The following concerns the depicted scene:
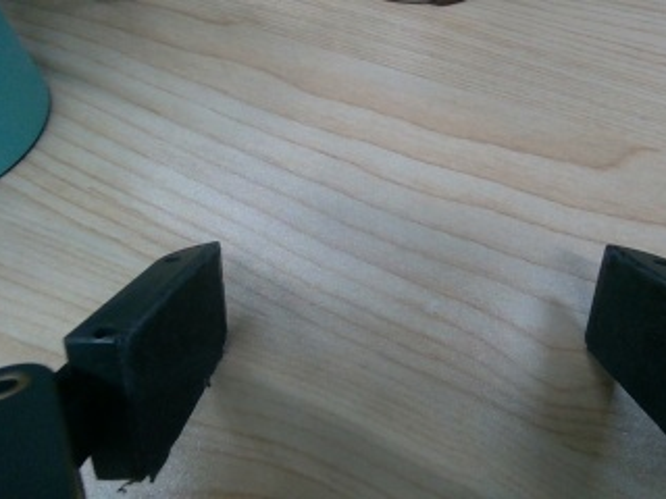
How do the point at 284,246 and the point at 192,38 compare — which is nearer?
the point at 284,246

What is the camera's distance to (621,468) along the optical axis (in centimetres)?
8.6

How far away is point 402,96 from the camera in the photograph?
0.13 m

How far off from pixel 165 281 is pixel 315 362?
40 mm

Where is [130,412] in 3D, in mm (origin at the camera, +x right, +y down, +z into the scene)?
(-27, 22, 62)

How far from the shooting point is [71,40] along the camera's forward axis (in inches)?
6.06

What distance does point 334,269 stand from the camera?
110 millimetres

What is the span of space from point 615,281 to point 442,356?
38 mm

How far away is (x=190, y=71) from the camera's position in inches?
5.67

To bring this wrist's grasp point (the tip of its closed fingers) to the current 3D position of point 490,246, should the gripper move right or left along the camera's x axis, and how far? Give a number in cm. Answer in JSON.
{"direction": "right", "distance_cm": 2.3}

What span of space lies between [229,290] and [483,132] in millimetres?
82

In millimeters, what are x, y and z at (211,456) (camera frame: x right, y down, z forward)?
(-25, 42, 93)

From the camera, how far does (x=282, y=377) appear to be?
3.91 inches

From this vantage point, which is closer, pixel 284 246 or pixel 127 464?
pixel 127 464

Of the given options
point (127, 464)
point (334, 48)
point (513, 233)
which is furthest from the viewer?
point (334, 48)

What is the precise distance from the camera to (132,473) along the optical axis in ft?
0.21

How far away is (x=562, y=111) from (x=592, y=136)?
0.037ft

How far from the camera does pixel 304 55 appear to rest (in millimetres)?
144

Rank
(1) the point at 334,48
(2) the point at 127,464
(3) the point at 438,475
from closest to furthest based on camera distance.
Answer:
(2) the point at 127,464 < (3) the point at 438,475 < (1) the point at 334,48

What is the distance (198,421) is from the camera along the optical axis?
97 millimetres

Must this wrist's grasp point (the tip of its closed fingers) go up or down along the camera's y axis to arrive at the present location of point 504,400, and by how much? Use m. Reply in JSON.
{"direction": "down", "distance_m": 0.026}

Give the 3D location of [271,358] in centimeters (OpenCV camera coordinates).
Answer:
(-1.3, 2.4, 10.1)

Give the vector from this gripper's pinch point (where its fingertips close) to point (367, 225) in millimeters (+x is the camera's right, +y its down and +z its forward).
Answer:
(-7, -13, 3)

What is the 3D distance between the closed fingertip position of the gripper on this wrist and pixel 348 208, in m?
0.02

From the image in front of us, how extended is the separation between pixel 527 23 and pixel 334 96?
0.07 metres

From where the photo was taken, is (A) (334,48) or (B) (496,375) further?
(A) (334,48)

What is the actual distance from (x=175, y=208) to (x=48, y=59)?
7.7 centimetres
